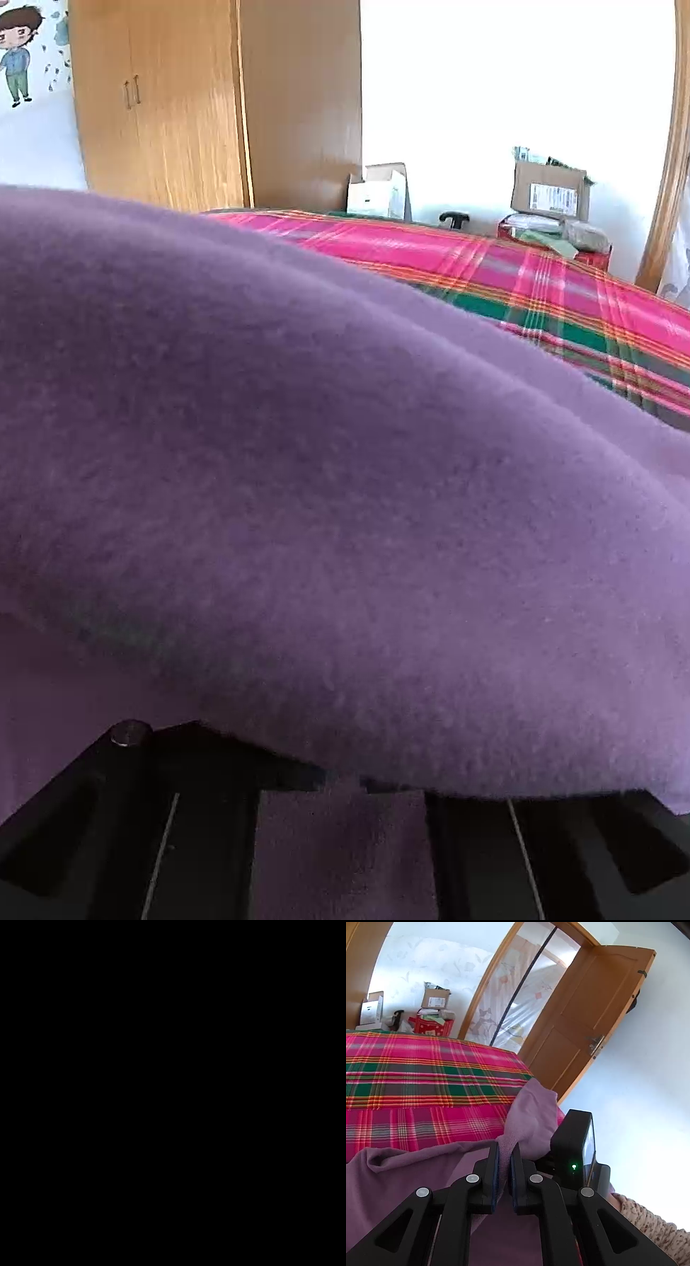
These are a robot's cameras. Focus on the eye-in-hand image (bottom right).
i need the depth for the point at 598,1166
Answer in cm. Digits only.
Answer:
15.7
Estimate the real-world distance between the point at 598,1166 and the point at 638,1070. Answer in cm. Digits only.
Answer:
122.9
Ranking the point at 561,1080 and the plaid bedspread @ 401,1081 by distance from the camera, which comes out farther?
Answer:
point at 561,1080
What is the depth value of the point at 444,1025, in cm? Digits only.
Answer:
101.2
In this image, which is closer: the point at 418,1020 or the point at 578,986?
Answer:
point at 418,1020
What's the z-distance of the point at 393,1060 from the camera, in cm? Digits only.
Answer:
30.0
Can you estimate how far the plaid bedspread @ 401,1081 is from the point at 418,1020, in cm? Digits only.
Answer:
95.4
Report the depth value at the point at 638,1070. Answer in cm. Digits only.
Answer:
100.4
